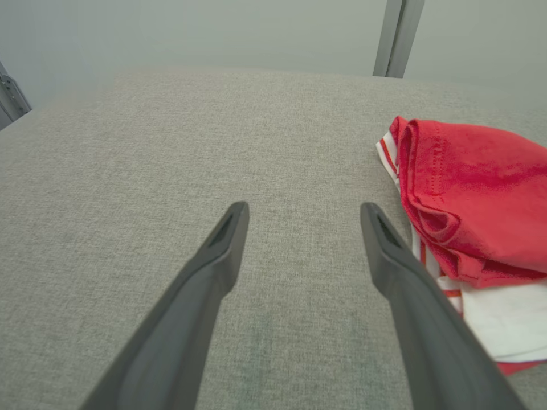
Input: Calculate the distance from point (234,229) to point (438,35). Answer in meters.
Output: 0.74 m
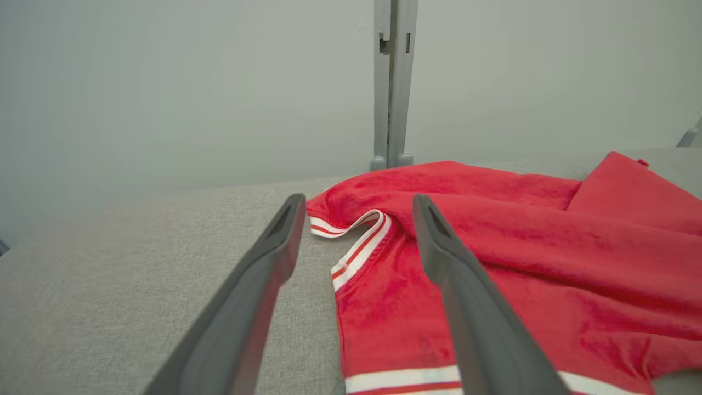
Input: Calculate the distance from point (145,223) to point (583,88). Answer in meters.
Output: 0.91 m
